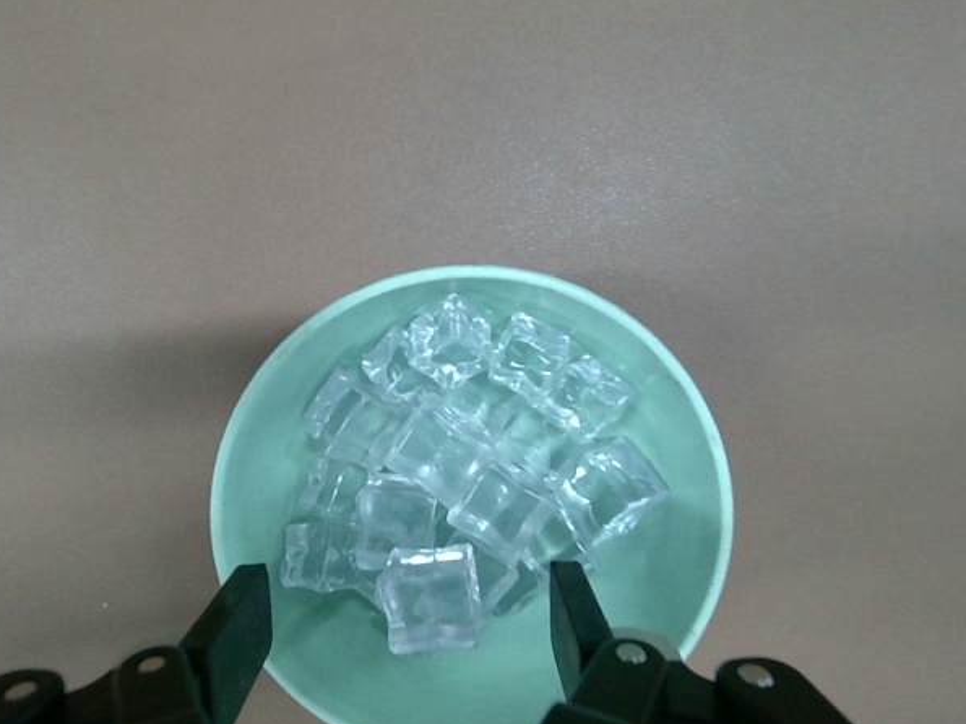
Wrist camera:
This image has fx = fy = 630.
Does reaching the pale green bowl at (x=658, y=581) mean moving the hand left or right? right
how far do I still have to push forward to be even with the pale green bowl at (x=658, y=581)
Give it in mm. 9 mm more.
